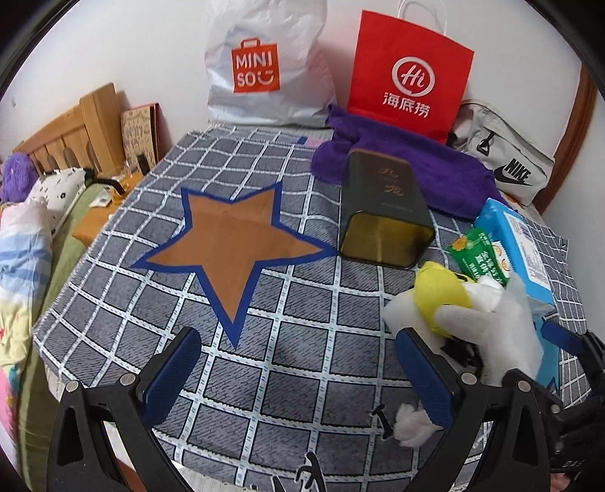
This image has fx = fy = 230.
**Question:** Of the two, the white plastic bag at (265, 64) and the dark tin at (386, 210), which one is farther back?
**Answer:** the white plastic bag

**Question:** How far from the dark tin at (386, 210) is the brown star at (231, 237), in meters?
**Answer:** 0.146 metres

**Question:** As seen in the photo, which lies farther from the camera: the counter at (295, 326) or the brown star at (231, 237)?
**Answer:** the brown star

**Question:** Which is at less depth: the surface at (351, 276) or the surface at (251, 92)?
**Answer:** the surface at (351, 276)

